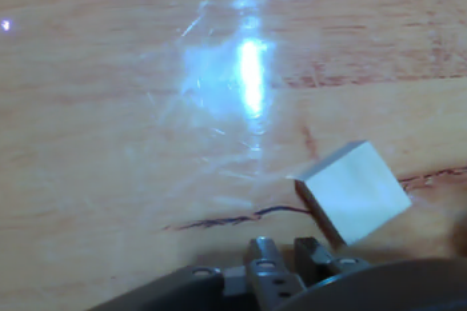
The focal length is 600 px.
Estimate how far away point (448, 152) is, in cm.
26.1
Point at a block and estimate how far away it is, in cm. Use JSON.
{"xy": [352, 192], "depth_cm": 23.2}
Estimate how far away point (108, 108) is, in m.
0.272
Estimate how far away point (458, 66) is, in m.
0.263
